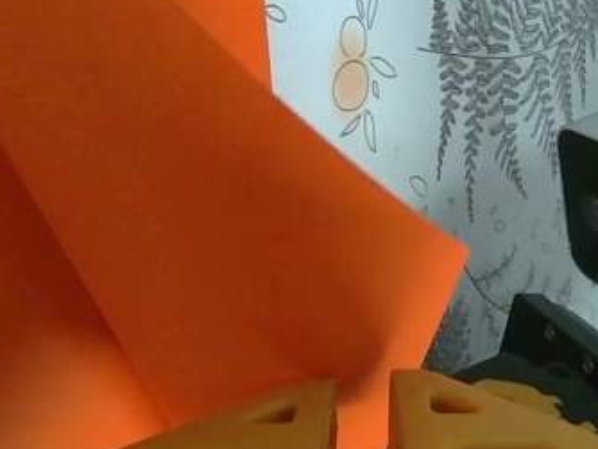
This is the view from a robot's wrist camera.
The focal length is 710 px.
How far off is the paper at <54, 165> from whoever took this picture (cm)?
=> That's 8.3 centimeters.
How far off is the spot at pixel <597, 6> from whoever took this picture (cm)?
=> That's 26.8 centimeters.
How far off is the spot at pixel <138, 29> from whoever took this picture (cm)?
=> That's 7.6 centimeters.
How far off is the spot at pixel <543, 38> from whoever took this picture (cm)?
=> That's 22.9 centimeters.
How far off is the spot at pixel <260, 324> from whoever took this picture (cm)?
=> That's 9.3 centimeters.
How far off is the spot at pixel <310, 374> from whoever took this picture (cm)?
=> That's 9.6 centimeters.
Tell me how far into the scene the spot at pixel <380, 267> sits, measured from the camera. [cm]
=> Roughly 8.8 centimeters from the viewpoint.
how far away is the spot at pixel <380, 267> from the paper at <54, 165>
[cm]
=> Around 4.0 centimeters.
